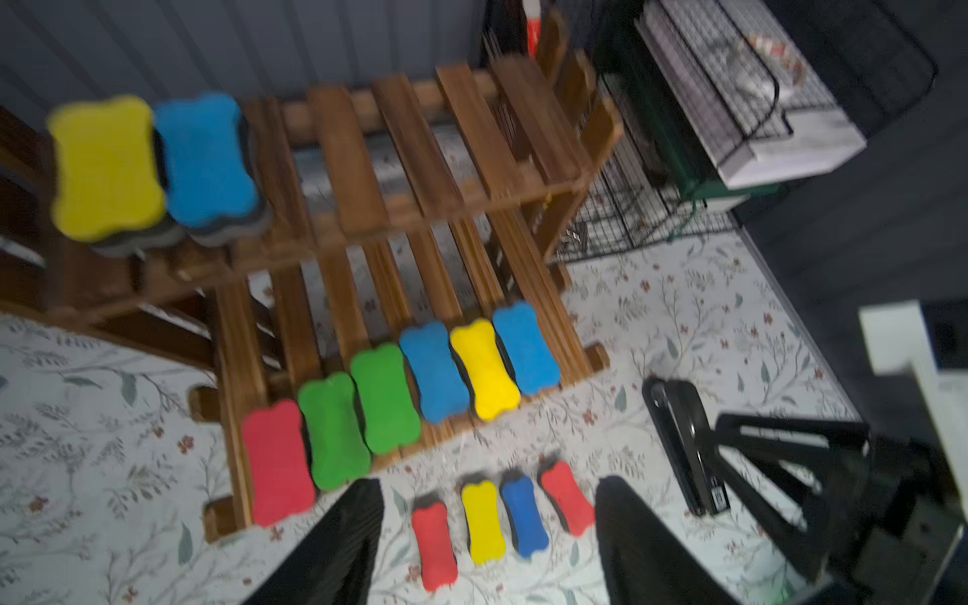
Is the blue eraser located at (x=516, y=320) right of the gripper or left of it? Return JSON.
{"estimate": "right"}

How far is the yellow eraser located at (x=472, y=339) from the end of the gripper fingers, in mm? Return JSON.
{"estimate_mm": 174}

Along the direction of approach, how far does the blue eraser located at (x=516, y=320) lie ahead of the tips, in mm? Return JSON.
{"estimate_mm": 182}

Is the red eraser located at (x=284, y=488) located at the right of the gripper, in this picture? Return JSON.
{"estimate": false}

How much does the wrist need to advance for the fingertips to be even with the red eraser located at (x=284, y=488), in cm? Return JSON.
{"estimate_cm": 8}

